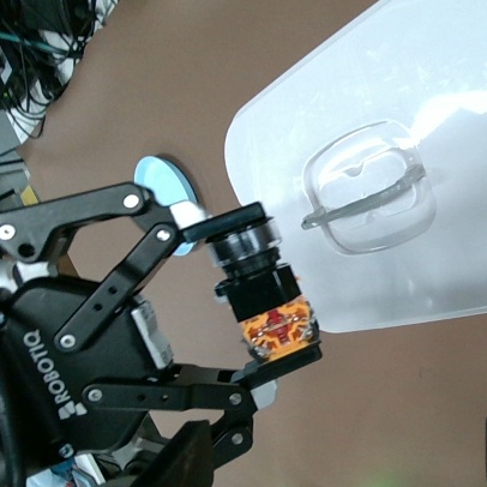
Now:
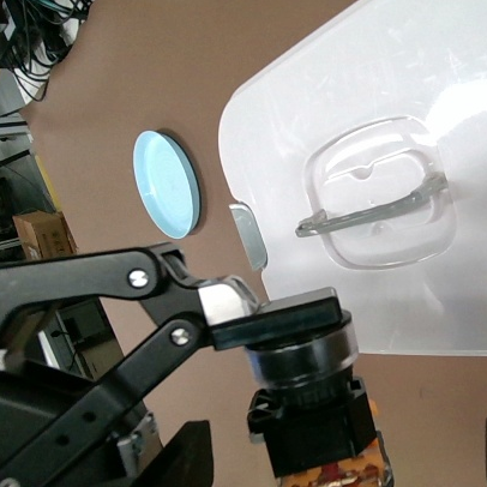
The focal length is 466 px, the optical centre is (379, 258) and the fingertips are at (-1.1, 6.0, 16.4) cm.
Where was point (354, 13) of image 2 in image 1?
[337, 40]
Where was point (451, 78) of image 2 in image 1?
[421, 87]
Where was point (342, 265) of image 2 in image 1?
[341, 252]
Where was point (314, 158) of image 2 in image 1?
[312, 163]
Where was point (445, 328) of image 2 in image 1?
[431, 296]
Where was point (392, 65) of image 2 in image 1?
[372, 80]
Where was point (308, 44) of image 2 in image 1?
[301, 68]
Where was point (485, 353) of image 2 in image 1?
[465, 314]
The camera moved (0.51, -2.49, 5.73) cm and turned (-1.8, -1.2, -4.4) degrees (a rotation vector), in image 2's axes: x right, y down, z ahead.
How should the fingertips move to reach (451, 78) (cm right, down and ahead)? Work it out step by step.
Match in image 1: (421, 87)
Lens distortion: small
Corrected for the turn = (421, 87) rotated by (1.8, 1.2, 4.4) degrees = (445, 74)
Parallax in x = 445 - 451 = -6 px, too small to triangulate
Depth by eye ≈ 25.5 cm
Right of the camera = (x - centre x) × depth / focal length = (451 - 379) × 25.5 / 466 = 3.9 cm
Down from the camera = (y - centre y) × depth / focal length = (78 - 258) × 25.5 / 466 = -9.8 cm
Offset = (right, down, depth) - fingertips = (3.9, -9.8, 25.5) - (-1.1, 6.0, 16.4) = (5.0, -15.8, 9.1) cm
Between the fingers? no
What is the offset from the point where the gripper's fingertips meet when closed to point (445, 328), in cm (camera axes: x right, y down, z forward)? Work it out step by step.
Match in image 1: (431, 296)
Lens distortion: small
Corrected for the turn = (431, 296) rotated by (1.8, 1.2, 4.4) degrees = (438, 286)
Parallax in y = 286 - 328 = -42 px
Pixels from centre = 286 - 258 = 28 px
Depth = (focal length × move down - pixels from centre × move ahead) / parallax = (466 × (-2.49) - 28 × 5.73) / (-42) = (-1160.34 - 160.44) / (-42) = -1320.78 / (-42) = 31.4 cm
Right of the camera = (x - centre x) × depth / focal length = (445 - 379) × 31.4 / 466 = 4.4 cm
Down from the camera = (y - centre y) × depth / focal length = (328 - 258) × 31.4 / 466 = 4.7 cm
Offset = (right, down, depth) - fingertips = (4.4, 4.7, 31.4) - (-1.1, 6.0, 16.4) = (5.5, -1.3, 15.0) cm
Between the fingers? no
